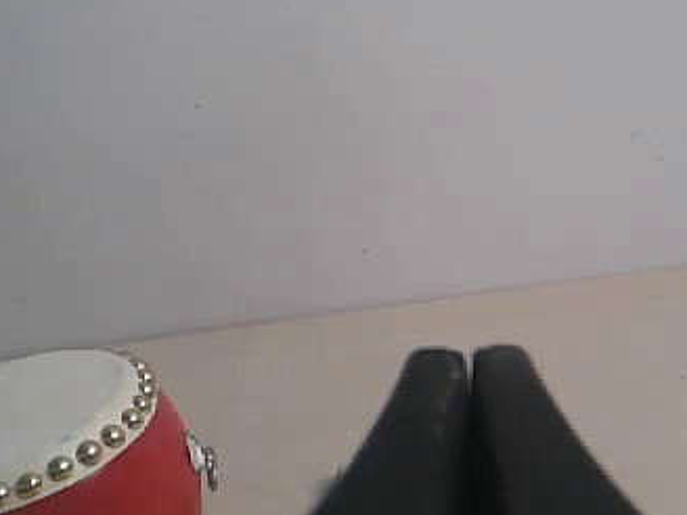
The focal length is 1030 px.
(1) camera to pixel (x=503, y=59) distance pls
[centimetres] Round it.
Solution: Depth: 65 centimetres.
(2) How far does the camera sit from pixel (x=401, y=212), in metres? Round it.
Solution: I'd say 0.71 metres.
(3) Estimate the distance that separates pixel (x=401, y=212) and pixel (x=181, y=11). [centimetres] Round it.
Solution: Just about 20 centimetres.
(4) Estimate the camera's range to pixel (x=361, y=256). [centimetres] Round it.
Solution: About 73 centimetres.
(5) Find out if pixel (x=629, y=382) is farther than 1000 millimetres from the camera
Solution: No.
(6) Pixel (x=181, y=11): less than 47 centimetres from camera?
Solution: No.
